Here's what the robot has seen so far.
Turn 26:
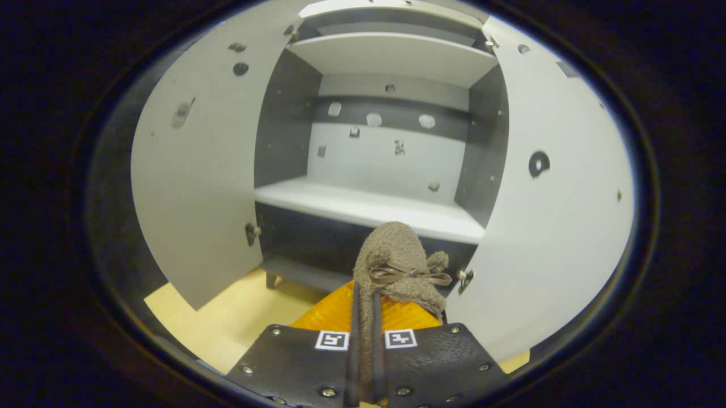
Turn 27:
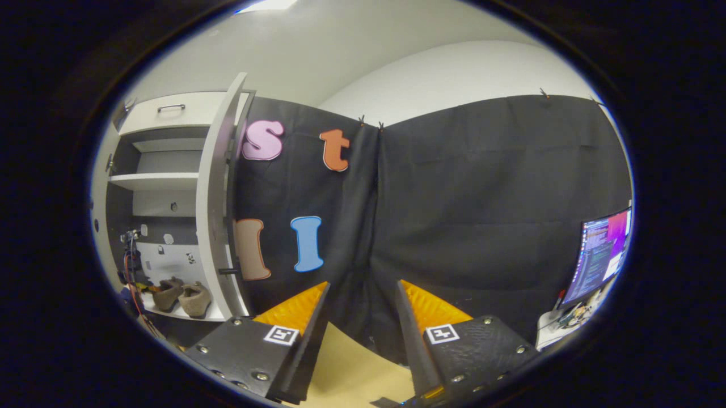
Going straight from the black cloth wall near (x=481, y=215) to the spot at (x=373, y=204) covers 59.9cm.
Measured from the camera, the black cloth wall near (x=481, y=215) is 64.3cm away.
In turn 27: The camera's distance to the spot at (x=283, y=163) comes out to 75.6cm.
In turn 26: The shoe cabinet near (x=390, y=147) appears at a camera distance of 53.0cm.
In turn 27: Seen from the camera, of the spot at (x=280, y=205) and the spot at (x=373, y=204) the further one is the spot at (x=373, y=204).
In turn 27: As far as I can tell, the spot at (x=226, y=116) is 18.0cm from the camera.
